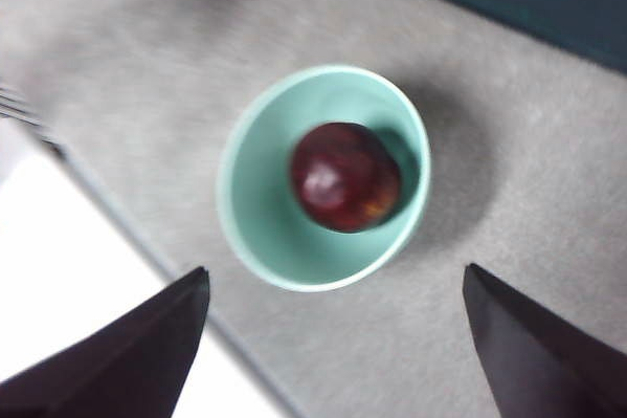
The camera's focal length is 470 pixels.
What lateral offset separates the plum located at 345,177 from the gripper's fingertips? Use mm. right: 5
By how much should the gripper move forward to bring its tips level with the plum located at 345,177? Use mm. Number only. 109
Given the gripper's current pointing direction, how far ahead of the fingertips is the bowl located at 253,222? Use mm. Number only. 135
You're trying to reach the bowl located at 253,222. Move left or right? left
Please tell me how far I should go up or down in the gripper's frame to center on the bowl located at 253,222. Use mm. down: 55
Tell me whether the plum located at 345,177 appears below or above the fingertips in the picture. above
